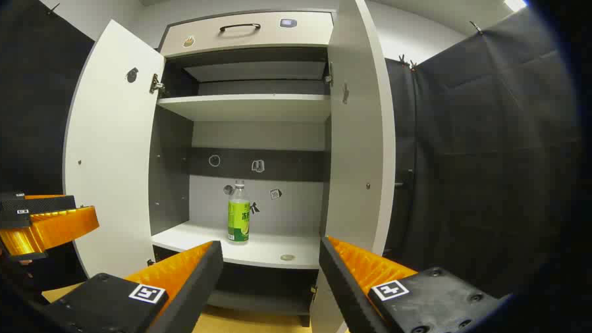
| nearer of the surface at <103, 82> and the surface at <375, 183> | the surface at <375, 183> |
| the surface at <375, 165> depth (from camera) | 0.22m |
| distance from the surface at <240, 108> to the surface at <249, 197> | 0.34m |
